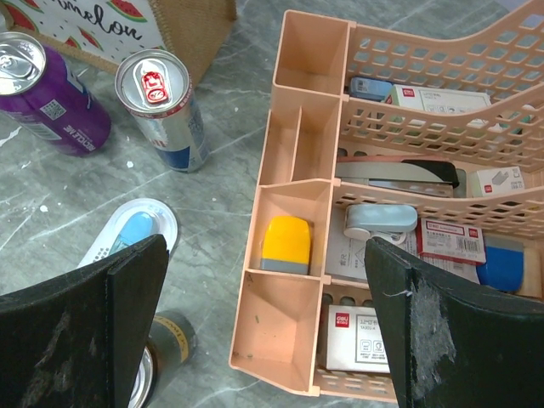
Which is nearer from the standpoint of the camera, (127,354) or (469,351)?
(469,351)

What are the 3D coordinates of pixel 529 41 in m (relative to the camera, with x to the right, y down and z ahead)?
(0.236, -0.151, 0.311)

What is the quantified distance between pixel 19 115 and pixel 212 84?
0.631ft

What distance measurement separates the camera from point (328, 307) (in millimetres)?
304

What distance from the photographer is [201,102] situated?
0.380m

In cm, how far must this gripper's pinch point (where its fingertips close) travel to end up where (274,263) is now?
15.3

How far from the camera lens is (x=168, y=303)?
327mm

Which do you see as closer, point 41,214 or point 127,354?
point 127,354

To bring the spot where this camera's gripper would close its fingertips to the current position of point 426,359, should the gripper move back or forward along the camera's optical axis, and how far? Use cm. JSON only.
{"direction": "back", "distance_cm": 5.8}

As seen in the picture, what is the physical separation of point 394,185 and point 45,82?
0.321 m

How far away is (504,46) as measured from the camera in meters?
0.313

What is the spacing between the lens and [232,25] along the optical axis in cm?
40.6

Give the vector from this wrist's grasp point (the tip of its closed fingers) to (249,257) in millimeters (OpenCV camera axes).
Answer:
(-23, 34, 155)

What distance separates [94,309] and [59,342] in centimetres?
1.5

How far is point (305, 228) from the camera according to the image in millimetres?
310

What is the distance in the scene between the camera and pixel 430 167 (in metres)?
0.353

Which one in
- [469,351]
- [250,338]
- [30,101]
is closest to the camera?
[469,351]

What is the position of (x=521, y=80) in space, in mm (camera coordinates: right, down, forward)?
(261, -130, 354)

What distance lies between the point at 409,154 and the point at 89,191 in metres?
0.349

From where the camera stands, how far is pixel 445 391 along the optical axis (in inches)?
3.26

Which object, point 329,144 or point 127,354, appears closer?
point 127,354

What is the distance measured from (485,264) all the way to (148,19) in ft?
1.287

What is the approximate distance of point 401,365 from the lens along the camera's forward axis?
109 millimetres

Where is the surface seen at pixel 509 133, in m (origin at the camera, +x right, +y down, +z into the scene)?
(0.217, -0.064, 0.310)

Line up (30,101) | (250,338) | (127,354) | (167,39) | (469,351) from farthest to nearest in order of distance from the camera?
(250,338) > (167,39) > (30,101) > (127,354) > (469,351)

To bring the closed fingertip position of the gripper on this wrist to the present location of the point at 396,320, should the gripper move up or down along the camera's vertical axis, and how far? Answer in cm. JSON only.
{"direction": "down", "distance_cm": 2.4}

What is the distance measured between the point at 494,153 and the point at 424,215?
110 mm
